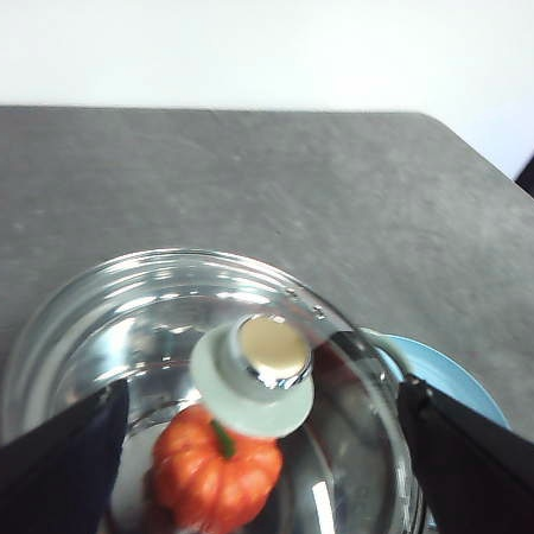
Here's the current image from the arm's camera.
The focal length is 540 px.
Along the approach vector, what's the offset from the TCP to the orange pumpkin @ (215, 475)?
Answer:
That'd be 14.4cm.
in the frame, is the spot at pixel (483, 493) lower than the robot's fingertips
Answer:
Yes.
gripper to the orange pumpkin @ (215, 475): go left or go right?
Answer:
Left, as far as I can tell.
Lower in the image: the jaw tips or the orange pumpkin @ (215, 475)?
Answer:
The orange pumpkin @ (215, 475) is lower in the image.
